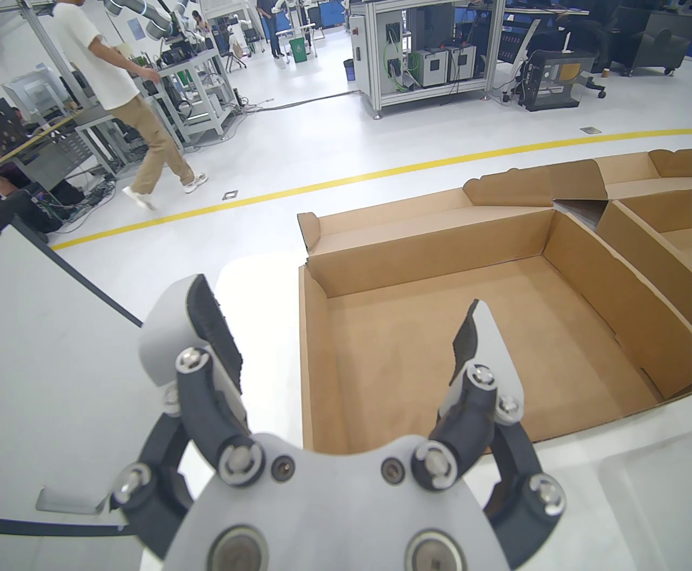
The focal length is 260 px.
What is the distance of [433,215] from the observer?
0.441 meters

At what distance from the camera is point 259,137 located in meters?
2.983

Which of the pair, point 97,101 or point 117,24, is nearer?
point 97,101

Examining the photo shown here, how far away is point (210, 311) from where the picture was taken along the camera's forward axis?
0.317ft

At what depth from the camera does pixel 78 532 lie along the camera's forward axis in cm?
34.3

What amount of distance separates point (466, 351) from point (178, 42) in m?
4.359

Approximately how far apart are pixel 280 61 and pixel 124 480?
7.158 metres

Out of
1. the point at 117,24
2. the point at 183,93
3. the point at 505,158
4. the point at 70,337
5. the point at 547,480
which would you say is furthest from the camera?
the point at 117,24

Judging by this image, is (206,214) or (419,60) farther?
(419,60)

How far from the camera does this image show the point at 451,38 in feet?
8.769

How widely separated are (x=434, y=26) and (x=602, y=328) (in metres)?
3.701

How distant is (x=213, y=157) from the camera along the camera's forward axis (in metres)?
2.850

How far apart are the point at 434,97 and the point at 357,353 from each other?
11.465 ft

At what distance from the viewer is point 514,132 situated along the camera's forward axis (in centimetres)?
206.8

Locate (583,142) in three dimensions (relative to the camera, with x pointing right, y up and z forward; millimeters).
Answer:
(1889, 1123, 1824)

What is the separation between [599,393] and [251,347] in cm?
36.4

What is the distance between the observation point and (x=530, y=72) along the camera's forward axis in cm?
213.3

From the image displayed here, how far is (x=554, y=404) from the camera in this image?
22.2cm

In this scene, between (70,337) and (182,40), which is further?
(182,40)

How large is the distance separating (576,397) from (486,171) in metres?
1.968

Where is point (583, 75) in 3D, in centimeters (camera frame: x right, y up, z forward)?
(227.8, 196.9, 210.2)

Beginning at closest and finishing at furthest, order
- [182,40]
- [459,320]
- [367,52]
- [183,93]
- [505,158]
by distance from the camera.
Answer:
[459,320] → [505,158] → [367,52] → [182,40] → [183,93]

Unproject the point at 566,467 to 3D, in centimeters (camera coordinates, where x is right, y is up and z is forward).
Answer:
(18.7, -14.6, 19.3)
